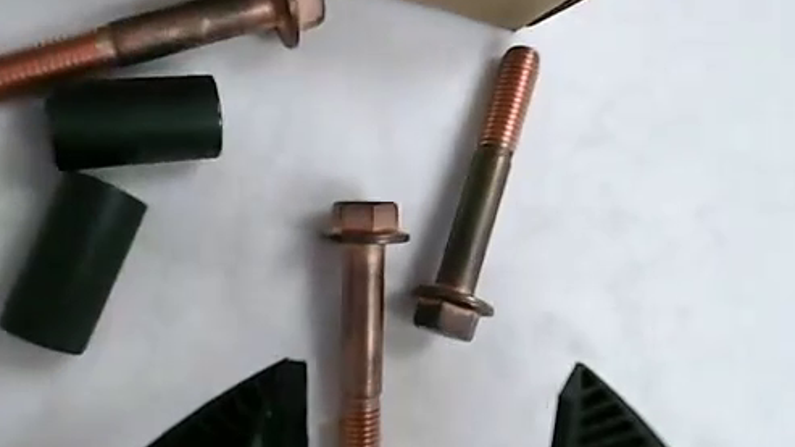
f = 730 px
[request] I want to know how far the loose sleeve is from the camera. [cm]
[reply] 15.5 centimetres
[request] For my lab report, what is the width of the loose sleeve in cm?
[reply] 1.8 centimetres
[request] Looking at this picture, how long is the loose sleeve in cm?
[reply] 3.5 centimetres
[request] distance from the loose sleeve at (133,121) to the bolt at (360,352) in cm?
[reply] 7.4 centimetres
